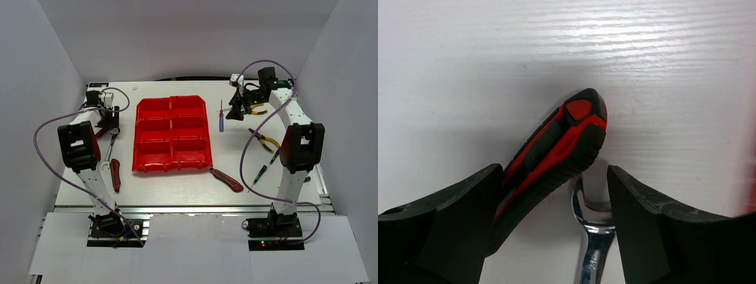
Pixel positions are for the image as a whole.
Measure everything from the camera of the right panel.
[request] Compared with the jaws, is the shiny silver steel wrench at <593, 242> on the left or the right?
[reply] Going by the photo, right.
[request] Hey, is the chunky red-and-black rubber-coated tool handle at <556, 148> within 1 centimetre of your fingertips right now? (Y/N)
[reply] N
